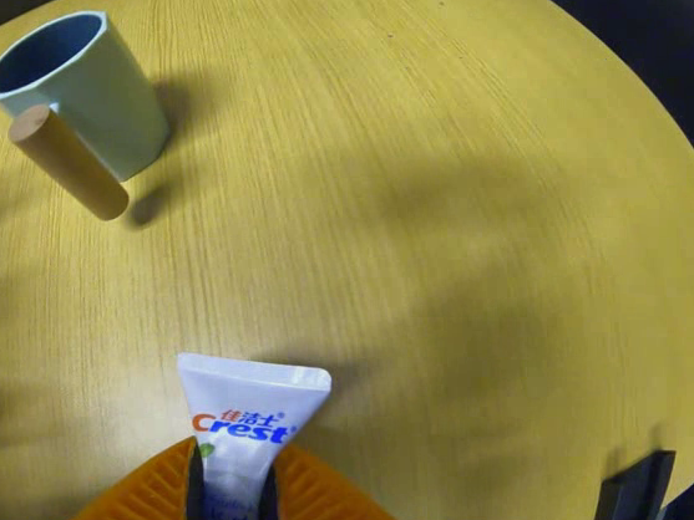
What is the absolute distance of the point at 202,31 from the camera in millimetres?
278

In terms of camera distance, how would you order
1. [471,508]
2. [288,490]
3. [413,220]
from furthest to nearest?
[413,220], [471,508], [288,490]

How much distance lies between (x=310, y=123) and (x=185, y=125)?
82 mm

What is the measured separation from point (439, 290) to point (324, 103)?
0.489 ft

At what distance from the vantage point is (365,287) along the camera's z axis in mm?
194

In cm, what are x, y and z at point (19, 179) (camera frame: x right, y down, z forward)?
(-23.0, -7.2, 21.3)

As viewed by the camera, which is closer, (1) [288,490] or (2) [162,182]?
(1) [288,490]

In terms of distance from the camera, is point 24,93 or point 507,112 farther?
point 507,112

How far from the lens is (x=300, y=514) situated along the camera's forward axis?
3.49 inches

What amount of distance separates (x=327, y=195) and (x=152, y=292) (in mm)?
109

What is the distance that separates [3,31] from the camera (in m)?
0.306

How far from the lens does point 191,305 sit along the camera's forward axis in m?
0.185

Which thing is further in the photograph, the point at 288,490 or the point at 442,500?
the point at 442,500

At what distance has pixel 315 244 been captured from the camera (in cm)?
20.2

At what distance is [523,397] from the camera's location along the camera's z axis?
17.6 centimetres

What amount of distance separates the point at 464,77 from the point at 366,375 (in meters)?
0.240

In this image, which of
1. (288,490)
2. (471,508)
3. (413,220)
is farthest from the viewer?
(413,220)

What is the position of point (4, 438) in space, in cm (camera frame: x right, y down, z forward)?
(-18.8, 12.0, 14.4)

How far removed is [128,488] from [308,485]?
0.055 meters

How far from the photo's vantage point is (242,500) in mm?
104

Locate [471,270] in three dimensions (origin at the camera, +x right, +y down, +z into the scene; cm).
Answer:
(6.5, 0.5, 20.1)

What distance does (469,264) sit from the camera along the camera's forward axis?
7.95 inches

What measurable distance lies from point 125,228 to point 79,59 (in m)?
0.113
